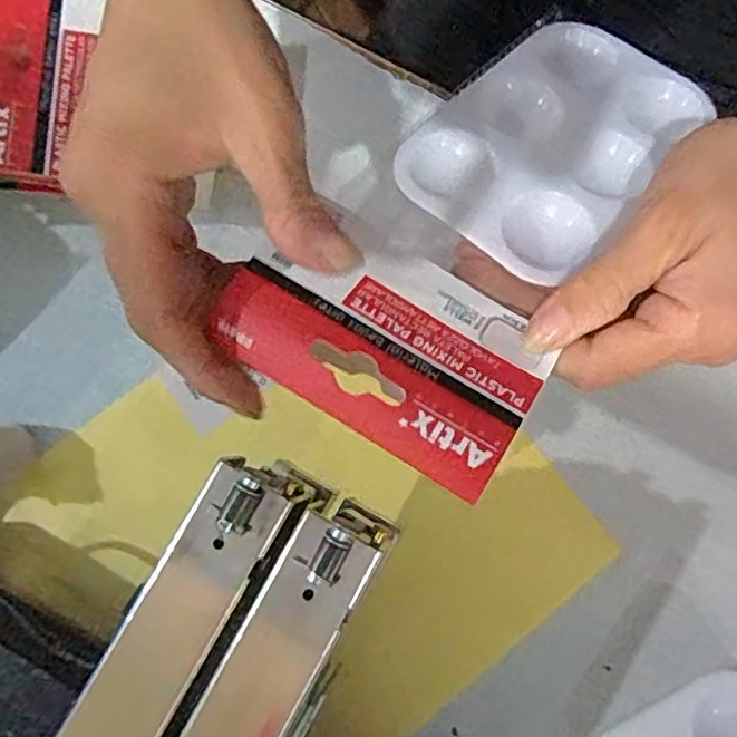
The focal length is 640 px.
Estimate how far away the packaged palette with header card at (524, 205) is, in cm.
23.4
